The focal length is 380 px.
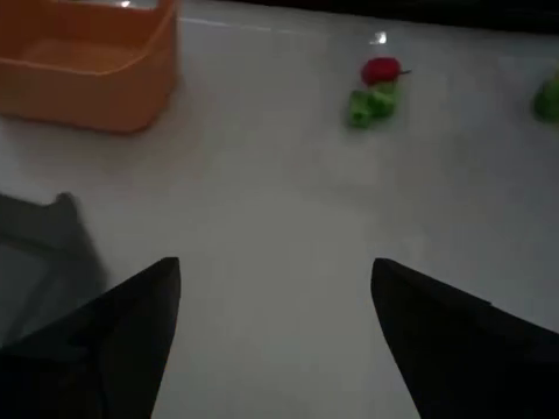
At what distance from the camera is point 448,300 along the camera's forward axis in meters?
0.081

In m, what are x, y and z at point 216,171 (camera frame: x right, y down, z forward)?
(-0.057, -0.034, 0.334)

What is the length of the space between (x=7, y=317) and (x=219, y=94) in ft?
0.895

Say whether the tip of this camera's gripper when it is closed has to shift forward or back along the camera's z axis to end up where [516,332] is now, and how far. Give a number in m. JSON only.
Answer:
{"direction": "back", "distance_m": 0.041}

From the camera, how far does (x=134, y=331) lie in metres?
0.070

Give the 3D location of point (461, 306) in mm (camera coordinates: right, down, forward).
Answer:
(36, 20, 79)

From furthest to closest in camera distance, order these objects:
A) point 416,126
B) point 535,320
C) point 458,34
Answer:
point 458,34 > point 416,126 > point 535,320

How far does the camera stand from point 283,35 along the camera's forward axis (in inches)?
17.60

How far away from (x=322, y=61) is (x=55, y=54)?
0.979 ft

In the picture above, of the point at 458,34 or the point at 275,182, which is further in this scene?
the point at 458,34

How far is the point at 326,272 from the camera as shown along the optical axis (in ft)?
0.949

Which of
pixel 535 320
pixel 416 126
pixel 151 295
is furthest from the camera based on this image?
pixel 416 126

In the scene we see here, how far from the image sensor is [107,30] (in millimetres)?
394

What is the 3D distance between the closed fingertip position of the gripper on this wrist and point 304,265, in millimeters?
184

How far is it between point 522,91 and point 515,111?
36mm

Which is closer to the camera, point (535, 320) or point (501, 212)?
point (535, 320)

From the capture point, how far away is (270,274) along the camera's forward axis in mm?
288

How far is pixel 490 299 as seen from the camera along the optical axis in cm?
27.7

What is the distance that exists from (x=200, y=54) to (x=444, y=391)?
16.64 inches

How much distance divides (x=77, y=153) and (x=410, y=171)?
30.4 cm

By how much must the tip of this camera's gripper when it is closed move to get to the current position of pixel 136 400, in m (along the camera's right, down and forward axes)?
(-0.029, 0.018, -0.038)

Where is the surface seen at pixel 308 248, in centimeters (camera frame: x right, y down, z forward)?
(2.2, 3.1, 29.9)

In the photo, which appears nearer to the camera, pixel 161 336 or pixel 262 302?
pixel 161 336

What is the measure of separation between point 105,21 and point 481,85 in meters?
0.402

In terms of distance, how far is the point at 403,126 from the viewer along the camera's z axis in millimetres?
371

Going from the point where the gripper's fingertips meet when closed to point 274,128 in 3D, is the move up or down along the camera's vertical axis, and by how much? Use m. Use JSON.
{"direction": "up", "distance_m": 0.098}

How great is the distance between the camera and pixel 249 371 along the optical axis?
252 mm
